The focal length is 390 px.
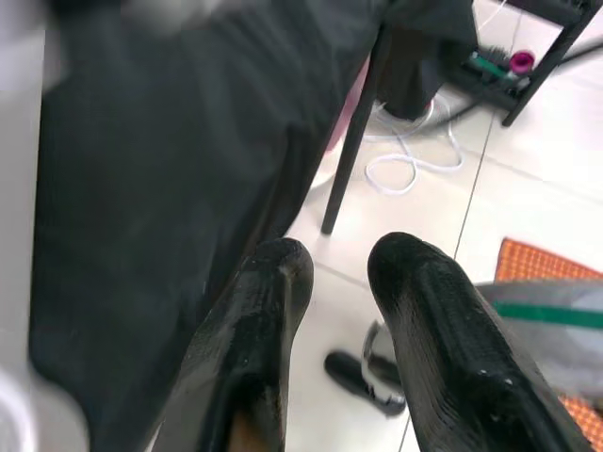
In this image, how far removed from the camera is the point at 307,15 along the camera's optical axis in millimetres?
270

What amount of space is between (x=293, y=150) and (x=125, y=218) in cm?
10.1

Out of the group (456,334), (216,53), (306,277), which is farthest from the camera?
(216,53)

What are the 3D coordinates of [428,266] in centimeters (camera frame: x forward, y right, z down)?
(7.5, 2.4, 0.9)

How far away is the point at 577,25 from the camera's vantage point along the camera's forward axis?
0.928 m

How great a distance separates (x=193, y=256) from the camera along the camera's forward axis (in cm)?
17.1

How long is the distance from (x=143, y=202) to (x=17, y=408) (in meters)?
0.090

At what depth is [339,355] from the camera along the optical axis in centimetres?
73.9

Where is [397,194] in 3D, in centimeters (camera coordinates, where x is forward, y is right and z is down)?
(100.7, 24.1, -7.4)

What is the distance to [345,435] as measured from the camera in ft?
2.387

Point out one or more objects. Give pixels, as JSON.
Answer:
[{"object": "tiled floor", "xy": [528, 197]}]

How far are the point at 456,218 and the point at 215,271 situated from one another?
35.58 inches

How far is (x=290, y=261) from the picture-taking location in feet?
0.281

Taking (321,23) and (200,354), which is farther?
(321,23)

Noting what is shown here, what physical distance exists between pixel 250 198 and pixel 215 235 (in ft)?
0.100

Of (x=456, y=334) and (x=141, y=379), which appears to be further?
(x=141, y=379)

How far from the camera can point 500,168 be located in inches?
42.80

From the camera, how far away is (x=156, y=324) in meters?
0.155
